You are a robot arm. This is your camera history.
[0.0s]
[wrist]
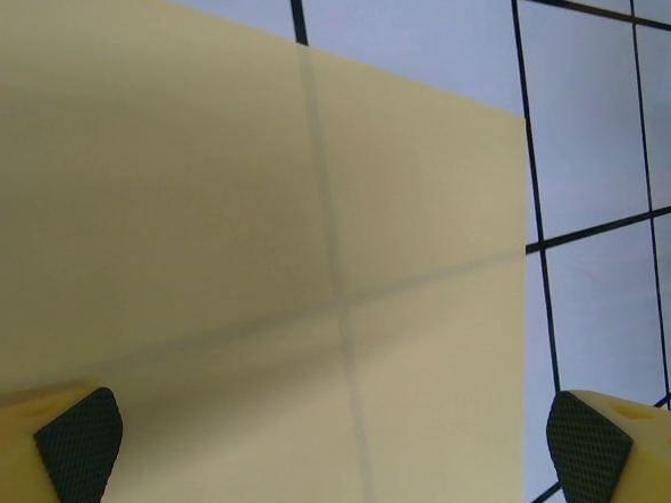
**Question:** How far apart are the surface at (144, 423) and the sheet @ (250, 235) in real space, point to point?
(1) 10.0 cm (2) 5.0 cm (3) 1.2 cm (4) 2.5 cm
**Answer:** 2

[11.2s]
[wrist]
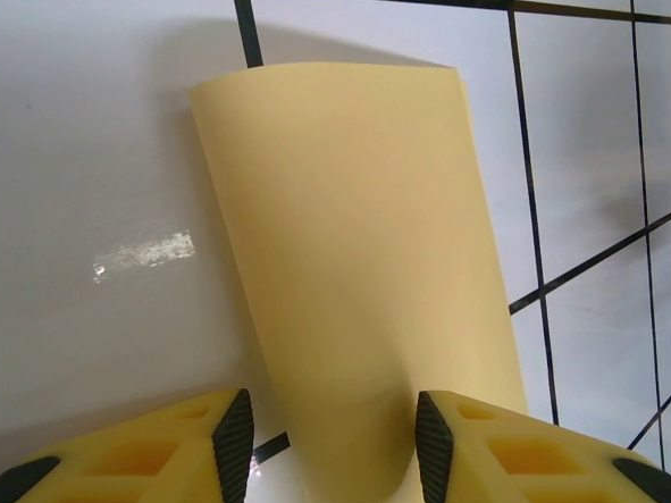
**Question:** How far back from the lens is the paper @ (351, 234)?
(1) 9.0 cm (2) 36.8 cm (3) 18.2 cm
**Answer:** 1

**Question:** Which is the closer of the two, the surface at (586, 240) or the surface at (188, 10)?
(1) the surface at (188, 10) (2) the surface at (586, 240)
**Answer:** 1

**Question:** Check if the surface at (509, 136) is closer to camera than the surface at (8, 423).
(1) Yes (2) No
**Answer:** 2

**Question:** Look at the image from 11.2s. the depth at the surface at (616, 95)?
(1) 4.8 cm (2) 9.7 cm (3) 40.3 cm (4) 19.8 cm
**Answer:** 4

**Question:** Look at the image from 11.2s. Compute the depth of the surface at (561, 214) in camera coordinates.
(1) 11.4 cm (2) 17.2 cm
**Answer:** 2

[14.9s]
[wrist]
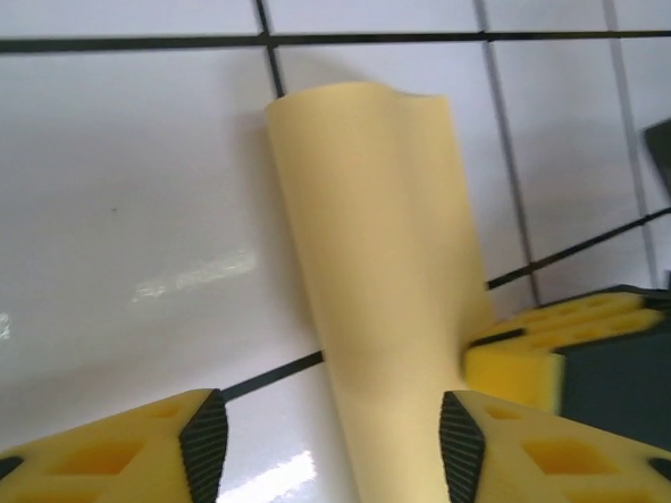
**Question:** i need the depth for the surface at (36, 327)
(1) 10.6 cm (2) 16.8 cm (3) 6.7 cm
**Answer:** 1

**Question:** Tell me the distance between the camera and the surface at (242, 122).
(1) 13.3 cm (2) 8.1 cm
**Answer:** 1

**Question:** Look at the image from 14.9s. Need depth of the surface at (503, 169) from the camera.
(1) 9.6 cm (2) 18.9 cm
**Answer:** 2

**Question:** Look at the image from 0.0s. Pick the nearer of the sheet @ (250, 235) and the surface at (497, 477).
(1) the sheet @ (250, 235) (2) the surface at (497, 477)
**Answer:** 1

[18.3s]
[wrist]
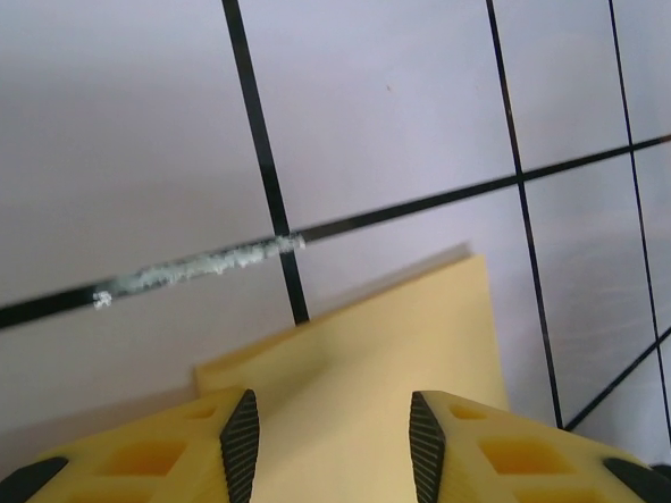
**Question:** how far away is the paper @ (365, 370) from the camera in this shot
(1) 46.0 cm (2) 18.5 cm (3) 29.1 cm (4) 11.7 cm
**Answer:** 4

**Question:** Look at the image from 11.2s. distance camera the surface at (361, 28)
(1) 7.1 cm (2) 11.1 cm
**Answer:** 2

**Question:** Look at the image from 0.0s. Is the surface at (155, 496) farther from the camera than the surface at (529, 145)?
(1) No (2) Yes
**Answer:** 1

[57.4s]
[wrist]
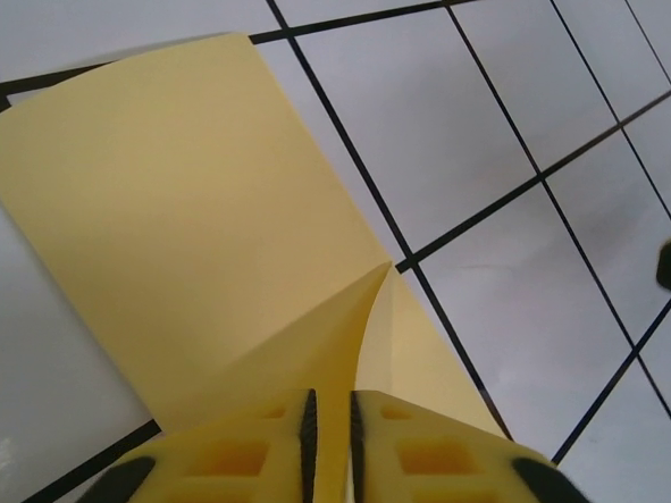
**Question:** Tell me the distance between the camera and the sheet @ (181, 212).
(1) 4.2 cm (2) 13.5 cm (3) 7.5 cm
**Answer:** 2

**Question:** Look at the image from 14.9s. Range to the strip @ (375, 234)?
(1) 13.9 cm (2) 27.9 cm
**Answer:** 1

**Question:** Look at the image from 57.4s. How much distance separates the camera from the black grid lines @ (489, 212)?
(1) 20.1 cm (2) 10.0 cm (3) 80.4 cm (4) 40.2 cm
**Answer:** 1

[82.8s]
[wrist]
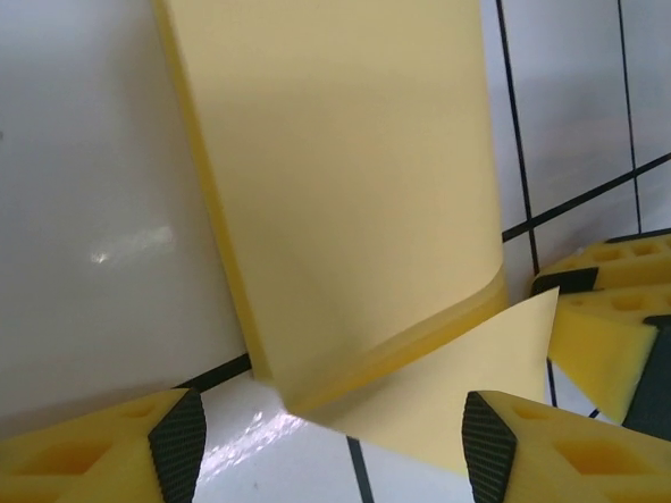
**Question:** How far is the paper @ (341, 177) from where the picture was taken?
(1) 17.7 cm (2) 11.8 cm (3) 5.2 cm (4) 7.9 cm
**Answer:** 2

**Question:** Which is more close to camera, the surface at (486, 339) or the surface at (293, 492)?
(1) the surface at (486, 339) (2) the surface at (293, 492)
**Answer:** 2

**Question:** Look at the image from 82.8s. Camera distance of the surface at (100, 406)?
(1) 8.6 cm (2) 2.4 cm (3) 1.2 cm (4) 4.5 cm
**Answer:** 1

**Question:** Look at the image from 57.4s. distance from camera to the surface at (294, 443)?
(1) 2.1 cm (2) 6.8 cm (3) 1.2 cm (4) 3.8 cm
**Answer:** 2

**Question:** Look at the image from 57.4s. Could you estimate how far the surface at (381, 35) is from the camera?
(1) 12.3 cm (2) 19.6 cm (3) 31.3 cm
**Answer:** 2

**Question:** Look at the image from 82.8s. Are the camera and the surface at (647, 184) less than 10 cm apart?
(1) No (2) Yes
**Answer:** 1

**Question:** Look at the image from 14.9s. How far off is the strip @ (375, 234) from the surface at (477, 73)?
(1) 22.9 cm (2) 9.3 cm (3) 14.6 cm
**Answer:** 2

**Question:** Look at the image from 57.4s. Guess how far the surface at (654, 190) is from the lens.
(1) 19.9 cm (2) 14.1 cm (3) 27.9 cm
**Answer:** 3

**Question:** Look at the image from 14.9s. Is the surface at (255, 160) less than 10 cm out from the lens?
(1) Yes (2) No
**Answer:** 2

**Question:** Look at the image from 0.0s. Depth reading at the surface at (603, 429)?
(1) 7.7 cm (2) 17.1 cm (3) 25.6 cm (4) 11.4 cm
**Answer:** 1

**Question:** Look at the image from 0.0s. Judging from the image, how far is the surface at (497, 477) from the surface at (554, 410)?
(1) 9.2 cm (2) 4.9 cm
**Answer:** 1

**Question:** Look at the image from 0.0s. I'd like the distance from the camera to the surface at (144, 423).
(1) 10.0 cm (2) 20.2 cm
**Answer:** 1

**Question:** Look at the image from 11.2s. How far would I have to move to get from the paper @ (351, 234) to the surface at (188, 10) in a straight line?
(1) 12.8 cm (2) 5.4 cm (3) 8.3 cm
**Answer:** 2

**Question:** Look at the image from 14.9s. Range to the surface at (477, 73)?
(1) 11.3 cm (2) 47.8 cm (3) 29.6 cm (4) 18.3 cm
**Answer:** 4

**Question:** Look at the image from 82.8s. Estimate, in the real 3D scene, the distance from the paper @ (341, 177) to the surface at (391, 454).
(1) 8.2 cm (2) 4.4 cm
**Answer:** 1

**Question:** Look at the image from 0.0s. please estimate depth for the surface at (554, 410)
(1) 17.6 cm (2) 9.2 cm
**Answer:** 2

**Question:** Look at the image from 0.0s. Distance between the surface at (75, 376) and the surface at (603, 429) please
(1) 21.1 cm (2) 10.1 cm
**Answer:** 2

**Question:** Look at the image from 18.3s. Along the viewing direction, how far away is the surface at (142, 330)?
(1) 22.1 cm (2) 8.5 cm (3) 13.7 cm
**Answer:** 2

